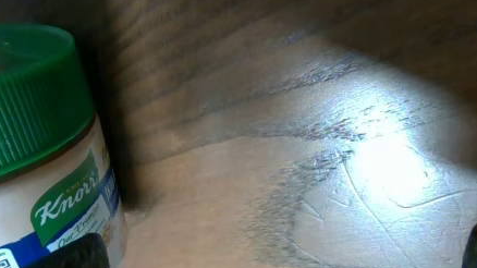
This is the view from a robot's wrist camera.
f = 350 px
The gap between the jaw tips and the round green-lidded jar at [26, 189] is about 6.6cm.
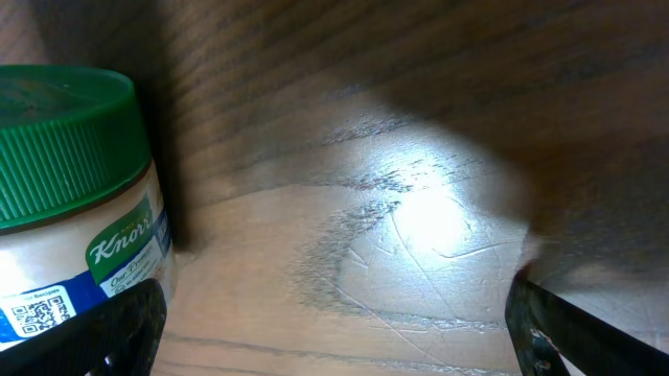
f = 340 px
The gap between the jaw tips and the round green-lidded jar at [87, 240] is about 6.5cm.
